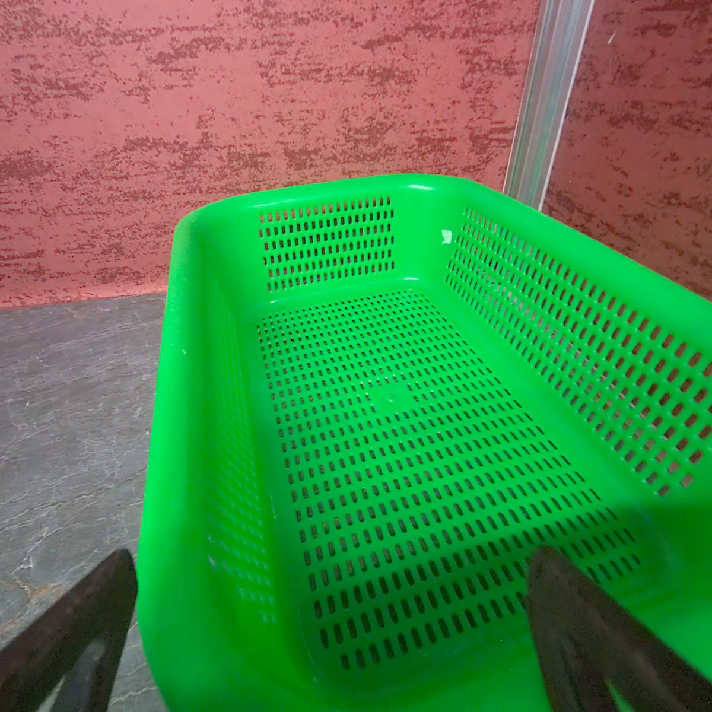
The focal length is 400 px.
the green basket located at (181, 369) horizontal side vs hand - left
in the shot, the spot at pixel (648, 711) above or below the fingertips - below
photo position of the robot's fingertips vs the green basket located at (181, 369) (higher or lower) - lower
